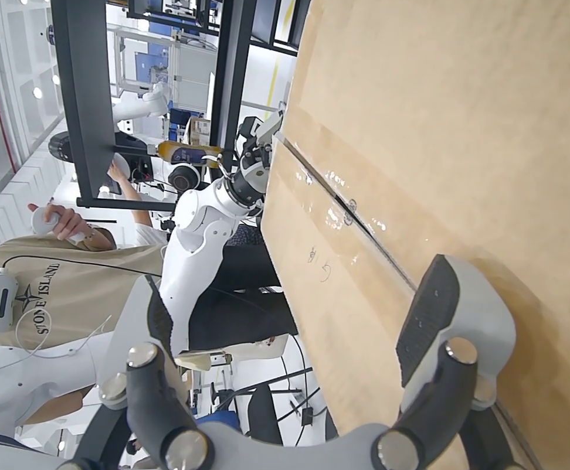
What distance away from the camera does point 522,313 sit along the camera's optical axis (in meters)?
0.085

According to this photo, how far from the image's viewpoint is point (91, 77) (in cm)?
68.6

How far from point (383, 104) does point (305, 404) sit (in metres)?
1.799

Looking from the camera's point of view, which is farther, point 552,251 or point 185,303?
point 185,303

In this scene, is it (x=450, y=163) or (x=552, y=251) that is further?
(x=450, y=163)

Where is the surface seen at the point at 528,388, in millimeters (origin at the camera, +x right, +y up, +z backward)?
(78, -50, -80)

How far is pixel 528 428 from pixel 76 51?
0.834m

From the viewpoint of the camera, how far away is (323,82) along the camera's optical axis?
210 mm

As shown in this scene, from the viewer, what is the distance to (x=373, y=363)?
15.3 centimetres

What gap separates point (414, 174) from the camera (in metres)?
0.132

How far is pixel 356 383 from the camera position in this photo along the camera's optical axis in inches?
6.60

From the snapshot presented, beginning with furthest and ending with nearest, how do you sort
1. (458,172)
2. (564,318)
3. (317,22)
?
(317,22) → (458,172) → (564,318)

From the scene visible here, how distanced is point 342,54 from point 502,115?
0.127 meters

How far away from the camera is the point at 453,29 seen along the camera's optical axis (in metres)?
0.114

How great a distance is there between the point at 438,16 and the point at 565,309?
13.0 centimetres

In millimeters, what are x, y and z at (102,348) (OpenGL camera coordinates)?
(-352, -221, -551)

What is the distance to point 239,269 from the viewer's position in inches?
30.29

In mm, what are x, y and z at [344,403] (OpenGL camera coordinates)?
(38, -113, -180)

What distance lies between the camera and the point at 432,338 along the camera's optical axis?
0.076 m

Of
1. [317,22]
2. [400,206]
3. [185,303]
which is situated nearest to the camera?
[400,206]

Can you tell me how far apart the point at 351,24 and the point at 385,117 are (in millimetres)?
79

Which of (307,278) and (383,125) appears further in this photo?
(307,278)

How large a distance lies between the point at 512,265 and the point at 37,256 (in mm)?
912
